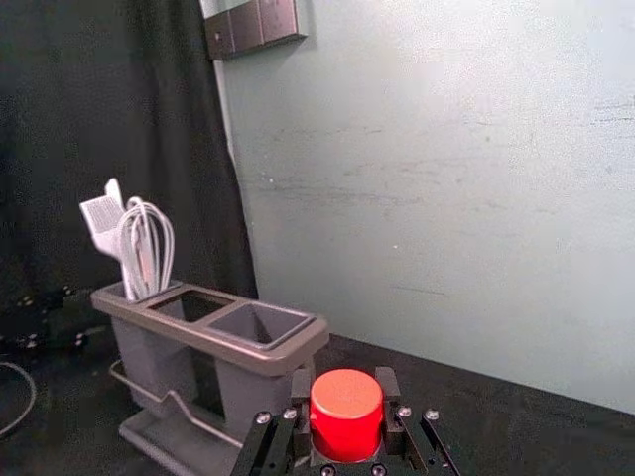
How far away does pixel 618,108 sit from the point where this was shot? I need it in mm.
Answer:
That's 541 mm.
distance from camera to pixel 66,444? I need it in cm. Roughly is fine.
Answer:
It's roughly 40 cm from the lens.
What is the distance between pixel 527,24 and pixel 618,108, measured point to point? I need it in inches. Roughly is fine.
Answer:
About 7 in apart.
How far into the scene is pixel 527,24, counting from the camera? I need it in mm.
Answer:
Somewhere near 575 mm.
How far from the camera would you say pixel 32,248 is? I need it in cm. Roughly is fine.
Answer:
Looks like 79 cm.
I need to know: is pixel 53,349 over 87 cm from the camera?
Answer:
No.
